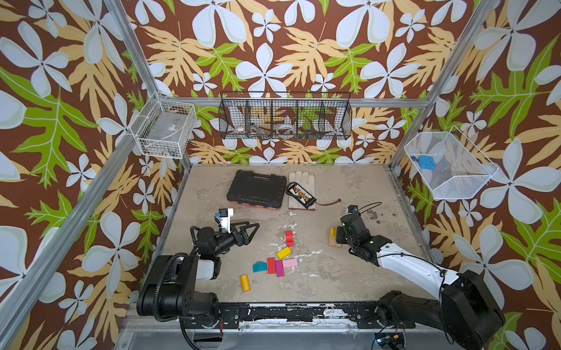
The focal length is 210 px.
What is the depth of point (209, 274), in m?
0.654
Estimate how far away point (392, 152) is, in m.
1.204
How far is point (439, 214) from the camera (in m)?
0.902
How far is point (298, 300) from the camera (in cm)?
79.8
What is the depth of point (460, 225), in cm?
79.0
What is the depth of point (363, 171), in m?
1.213
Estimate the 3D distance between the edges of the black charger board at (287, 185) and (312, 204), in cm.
16.0
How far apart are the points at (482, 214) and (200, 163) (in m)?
1.282
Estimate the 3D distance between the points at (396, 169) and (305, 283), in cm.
86.1
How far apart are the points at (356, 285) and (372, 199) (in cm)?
44.8
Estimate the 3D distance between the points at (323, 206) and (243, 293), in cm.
53.3
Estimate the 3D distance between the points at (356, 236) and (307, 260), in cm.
29.6
